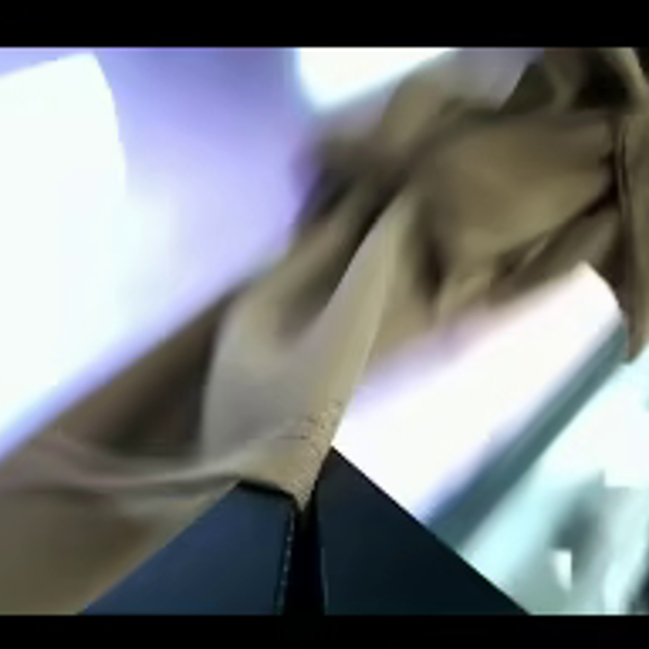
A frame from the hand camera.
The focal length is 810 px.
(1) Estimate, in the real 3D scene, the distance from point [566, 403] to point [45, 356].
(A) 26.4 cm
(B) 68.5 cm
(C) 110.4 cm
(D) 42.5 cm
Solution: D
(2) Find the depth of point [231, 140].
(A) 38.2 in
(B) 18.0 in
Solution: B
